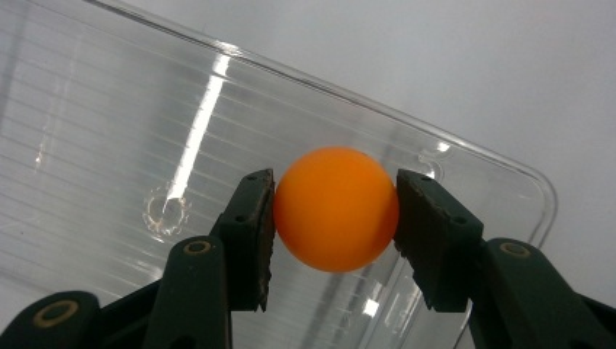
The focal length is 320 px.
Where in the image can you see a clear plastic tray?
(109, 146)

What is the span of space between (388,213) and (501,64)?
0.401ft

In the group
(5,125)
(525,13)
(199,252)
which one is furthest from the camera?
(5,125)

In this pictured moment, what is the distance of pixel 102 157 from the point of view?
0.174 meters

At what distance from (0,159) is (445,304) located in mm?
236

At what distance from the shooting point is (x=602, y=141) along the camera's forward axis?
15.7 centimetres

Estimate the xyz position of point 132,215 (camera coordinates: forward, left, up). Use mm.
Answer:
(178, 99, -23)

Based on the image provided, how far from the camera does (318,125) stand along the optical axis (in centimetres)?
16.4

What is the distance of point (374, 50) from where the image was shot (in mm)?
159

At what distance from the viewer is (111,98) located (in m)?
0.169

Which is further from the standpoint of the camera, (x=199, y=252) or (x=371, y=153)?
(x=371, y=153)

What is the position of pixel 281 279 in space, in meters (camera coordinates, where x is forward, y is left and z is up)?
(0.177, 0.015, -0.059)

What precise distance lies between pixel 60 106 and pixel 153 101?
54mm

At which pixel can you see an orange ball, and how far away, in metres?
(334, 210), 0.079 metres

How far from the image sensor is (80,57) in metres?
0.167

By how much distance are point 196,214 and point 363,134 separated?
0.331 ft

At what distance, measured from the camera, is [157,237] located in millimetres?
178

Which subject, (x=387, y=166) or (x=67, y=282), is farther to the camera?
(x=67, y=282)

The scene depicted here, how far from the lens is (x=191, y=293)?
0.054 m
